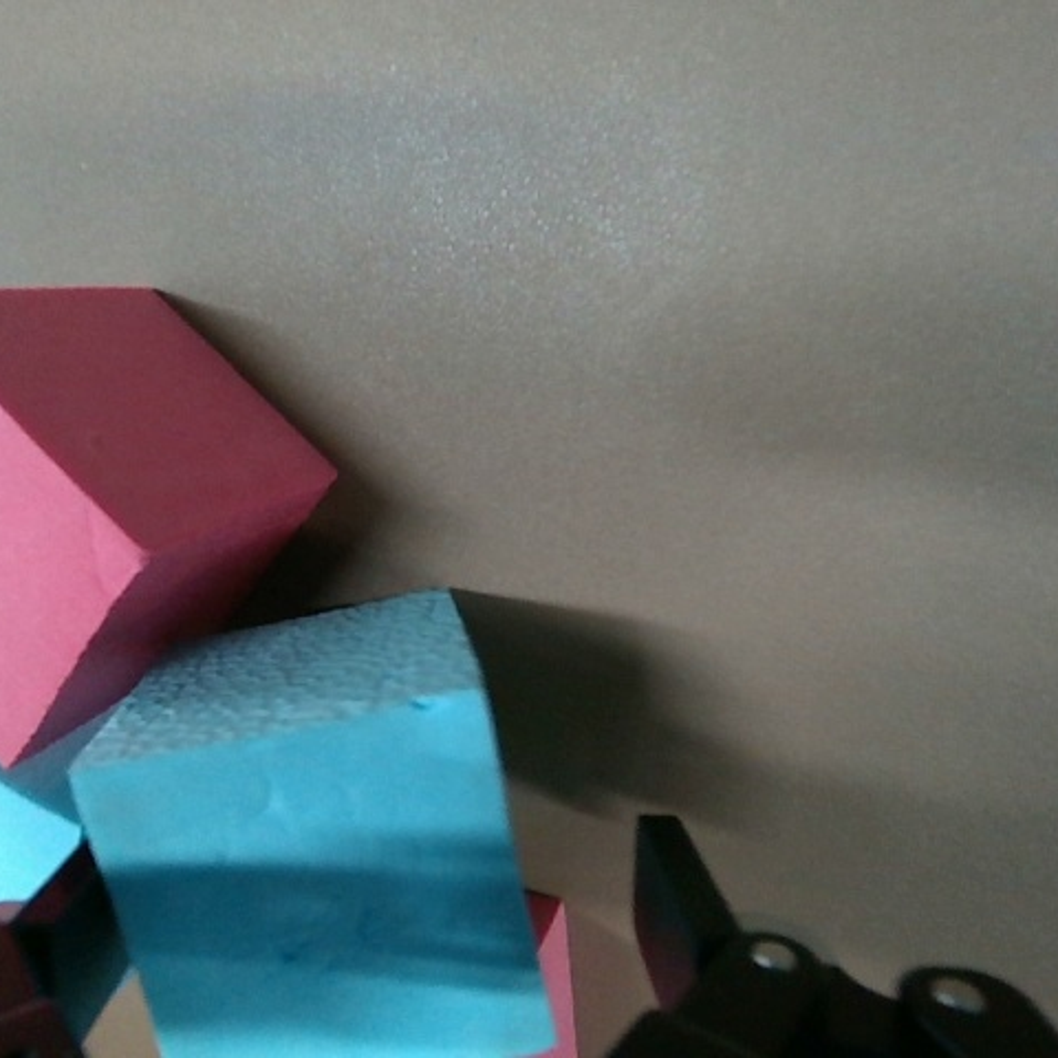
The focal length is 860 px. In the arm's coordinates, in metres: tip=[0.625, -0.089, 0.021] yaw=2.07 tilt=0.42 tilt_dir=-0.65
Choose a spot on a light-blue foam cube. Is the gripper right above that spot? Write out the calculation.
Light-blue foam cube: pixel (303, 871)
Going straight down, the gripper lands at: (396, 861)
Error right in the image ~ 0.004 m
Error up in the image ~ 0.024 m
Image right, in the arm's axes = (cos(yaw), sin(yaw)) = (cos(2.07), sin(2.07)) = (-0.479, 0.878)
Image up, in the arm's axes = (-sin(yaw), cos(yaw)) = (-0.878, -0.479)
Move = error right * image right + error up * image up = 0.004 * (-0.479, 0.878) + 0.024 * (-0.878, -0.479) = (-0.023, -0.008) m
New position = tip + move = (0.625, -0.089) + (-0.023, -0.008) = (0.602, -0.097) m
Length of the move = sqrt((-0.023)**2 + (-0.008)**2) = 0.024 m
Lined up (within 0.02 m)? 0.024 >= 0.02, so no
